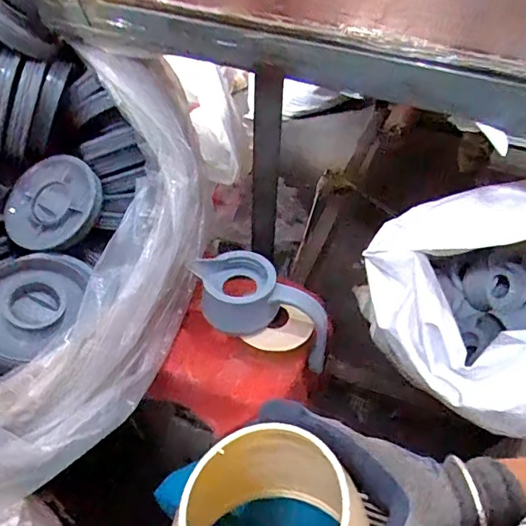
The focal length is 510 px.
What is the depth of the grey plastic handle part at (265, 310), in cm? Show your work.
Edges: (187, 267), (328, 330)
True size ≈ 18.9 cm
Apparent size = sqrt((328 - 187)^2 + (330 - 267)^2) = 154 px
Distance from the camera = focal length * true size / apparent size = 510 * 18.9 / 154 = 62.6 cm
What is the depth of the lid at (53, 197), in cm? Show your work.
Edges: (5, 203), (102, 203)
True size ≈ 13.3 cm
Apparent size = 102 - 5 = 97 px
Distance from the camera = focal length * true size / apparent size = 510 * 13.3 / 97 = 69.9 cm
